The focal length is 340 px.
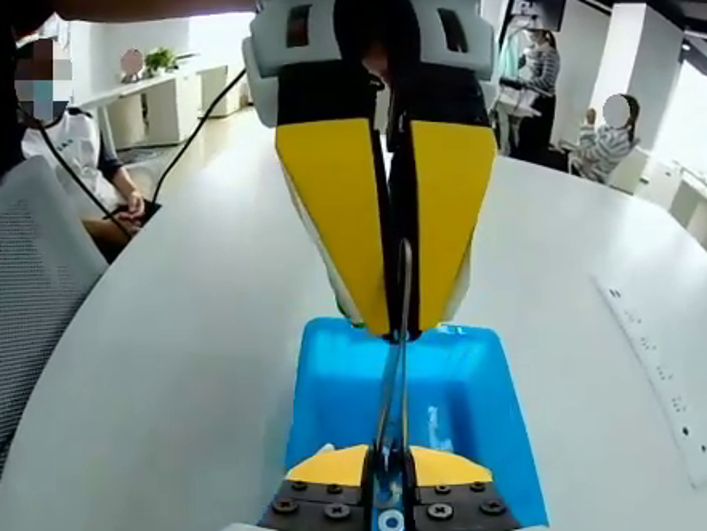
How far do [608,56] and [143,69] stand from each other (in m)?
5.215

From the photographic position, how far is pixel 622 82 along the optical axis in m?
2.513

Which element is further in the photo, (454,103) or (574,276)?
(574,276)

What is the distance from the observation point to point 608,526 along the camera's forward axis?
0.410 ft

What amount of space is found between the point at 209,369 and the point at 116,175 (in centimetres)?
91.6

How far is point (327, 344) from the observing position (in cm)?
20.4

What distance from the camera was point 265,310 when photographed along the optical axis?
0.906 ft

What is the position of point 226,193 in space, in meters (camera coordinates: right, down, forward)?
(-0.178, -0.103, 0.446)

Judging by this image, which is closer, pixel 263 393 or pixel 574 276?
pixel 263 393

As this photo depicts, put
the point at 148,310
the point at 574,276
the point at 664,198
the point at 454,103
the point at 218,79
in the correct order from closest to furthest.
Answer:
the point at 454,103
the point at 148,310
the point at 574,276
the point at 664,198
the point at 218,79

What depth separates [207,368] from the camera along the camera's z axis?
225 millimetres

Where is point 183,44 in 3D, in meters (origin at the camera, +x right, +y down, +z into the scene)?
(-2.160, -2.749, 3.135)

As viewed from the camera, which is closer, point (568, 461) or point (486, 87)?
point (486, 87)

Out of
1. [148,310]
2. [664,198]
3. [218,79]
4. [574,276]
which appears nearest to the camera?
[148,310]

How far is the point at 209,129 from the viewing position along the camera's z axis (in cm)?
334.9

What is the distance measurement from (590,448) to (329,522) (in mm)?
229

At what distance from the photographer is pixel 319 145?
7.0cm

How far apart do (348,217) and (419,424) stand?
17.7cm

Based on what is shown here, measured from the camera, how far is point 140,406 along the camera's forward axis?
0.191m

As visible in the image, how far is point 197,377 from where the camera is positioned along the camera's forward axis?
0.713ft

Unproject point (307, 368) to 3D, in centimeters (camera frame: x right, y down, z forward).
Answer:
(-2.6, 5.6, 17.9)

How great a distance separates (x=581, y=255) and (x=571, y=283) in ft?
0.278

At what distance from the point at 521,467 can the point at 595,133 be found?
7.110 ft
